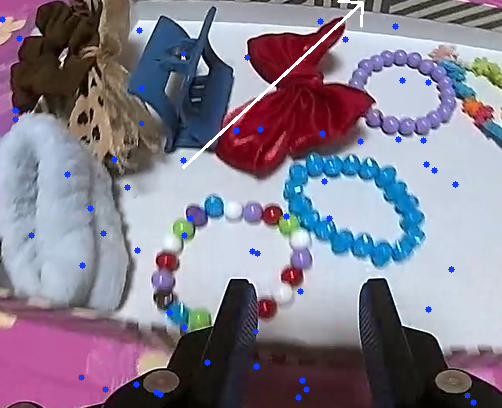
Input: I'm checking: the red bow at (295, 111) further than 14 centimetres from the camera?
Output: yes
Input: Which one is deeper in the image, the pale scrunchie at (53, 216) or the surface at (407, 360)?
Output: the pale scrunchie at (53, 216)
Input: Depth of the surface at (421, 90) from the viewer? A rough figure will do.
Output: 27 centimetres
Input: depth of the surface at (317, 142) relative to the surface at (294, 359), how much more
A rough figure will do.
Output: 5 centimetres
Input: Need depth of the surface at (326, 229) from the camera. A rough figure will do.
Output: 21 centimetres
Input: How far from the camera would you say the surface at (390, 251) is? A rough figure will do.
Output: 20 centimetres
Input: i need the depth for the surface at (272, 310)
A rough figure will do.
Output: 19 centimetres
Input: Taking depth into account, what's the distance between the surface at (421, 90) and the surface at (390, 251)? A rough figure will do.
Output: 12 centimetres
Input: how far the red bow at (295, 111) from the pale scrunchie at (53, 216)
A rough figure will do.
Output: 13 centimetres
